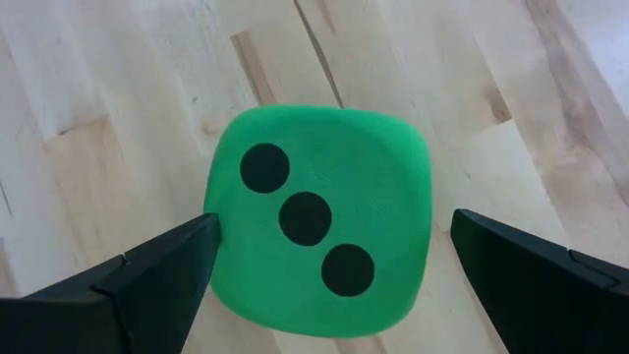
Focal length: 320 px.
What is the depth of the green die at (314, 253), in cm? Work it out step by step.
Real span ≈ 7.7 cm
Opposite edges: (308, 334), (325, 107)
Span in pixels = √((325 − 308)² + (334 − 107)²) = 228 px
Distance = focal length × real span ÷ span in pixels = 320 × 7.7 ÷ 228 = 10.8 cm
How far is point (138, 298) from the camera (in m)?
0.065
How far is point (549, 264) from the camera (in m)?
0.069
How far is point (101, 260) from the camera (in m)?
0.191
